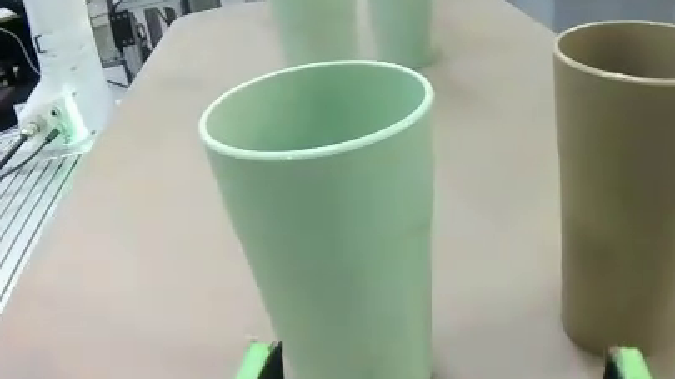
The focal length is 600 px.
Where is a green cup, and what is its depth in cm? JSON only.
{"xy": [329, 237], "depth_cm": 20.1}
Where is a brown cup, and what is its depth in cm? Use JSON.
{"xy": [645, 179], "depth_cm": 23.6}
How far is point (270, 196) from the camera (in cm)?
19.3
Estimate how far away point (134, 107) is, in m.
0.713
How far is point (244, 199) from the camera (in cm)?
20.1
